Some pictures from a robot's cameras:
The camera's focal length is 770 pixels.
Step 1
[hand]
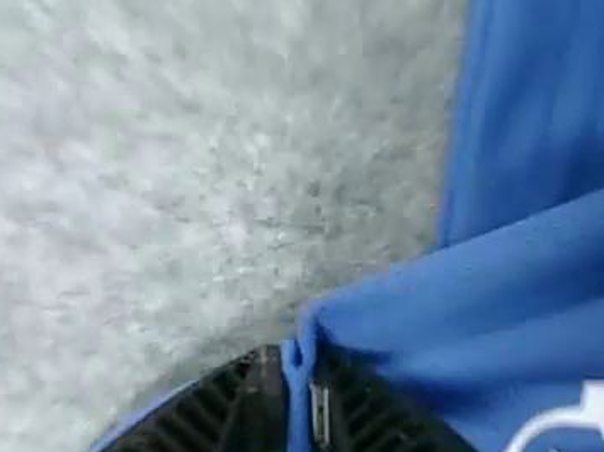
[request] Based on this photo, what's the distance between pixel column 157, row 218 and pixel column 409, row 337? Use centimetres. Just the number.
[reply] 5
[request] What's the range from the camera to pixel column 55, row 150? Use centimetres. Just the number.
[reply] 12
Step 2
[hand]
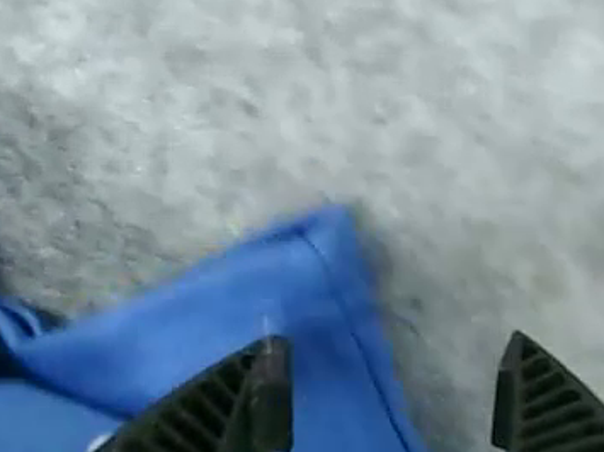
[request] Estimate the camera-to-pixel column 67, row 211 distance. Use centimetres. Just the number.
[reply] 13
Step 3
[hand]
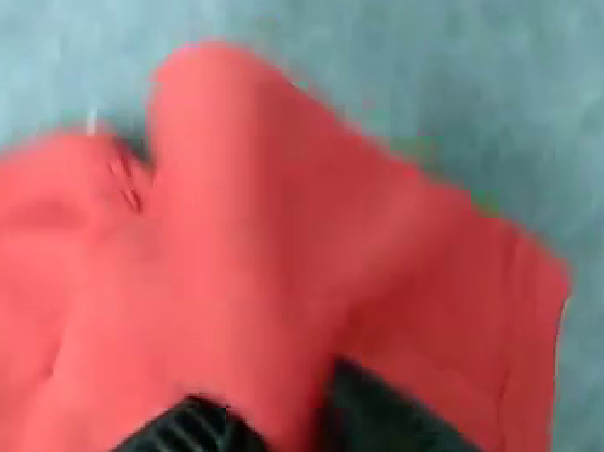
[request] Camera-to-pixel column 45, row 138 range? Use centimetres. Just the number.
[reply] 25
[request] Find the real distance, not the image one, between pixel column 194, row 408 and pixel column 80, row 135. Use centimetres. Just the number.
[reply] 15
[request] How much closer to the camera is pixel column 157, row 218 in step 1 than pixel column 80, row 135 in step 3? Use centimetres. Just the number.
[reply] 11
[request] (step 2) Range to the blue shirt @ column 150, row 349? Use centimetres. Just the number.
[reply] 13
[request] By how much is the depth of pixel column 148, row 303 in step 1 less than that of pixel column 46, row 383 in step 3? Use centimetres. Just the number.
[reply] 9
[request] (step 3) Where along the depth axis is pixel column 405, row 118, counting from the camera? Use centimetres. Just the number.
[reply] 25
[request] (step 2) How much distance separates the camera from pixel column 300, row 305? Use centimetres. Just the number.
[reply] 13
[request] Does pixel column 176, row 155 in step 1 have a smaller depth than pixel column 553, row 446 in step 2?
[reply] No
